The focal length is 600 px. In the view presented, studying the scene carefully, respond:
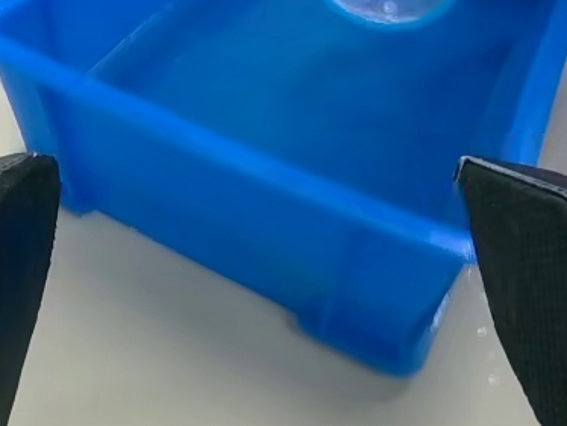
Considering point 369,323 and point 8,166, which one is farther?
point 369,323

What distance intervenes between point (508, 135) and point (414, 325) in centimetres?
6.5

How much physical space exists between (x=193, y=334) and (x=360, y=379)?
6.0cm

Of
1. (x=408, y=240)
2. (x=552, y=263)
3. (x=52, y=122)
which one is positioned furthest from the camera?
(x=52, y=122)

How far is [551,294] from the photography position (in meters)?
0.077

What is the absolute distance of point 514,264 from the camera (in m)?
0.086

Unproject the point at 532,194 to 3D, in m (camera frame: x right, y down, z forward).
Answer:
(0.032, -0.002, 0.081)

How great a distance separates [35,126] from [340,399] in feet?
0.481

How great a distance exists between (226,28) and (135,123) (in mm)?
152

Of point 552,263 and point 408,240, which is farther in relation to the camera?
point 408,240

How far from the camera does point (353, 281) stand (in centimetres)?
18.8

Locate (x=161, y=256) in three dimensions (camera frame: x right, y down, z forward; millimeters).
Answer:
(-48, 17, 231)

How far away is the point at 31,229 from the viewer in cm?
8.0

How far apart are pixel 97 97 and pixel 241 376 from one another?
0.104 meters

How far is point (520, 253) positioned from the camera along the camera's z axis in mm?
84

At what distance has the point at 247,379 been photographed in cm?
20.2

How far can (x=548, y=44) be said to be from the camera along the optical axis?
0.225 meters

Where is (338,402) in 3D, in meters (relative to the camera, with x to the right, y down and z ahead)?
(0.018, 0.063, 0.200)

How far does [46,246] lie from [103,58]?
0.669 feet

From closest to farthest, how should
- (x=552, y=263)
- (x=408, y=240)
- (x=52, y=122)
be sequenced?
(x=552, y=263)
(x=408, y=240)
(x=52, y=122)

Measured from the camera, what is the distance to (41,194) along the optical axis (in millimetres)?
86

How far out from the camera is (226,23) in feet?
1.028
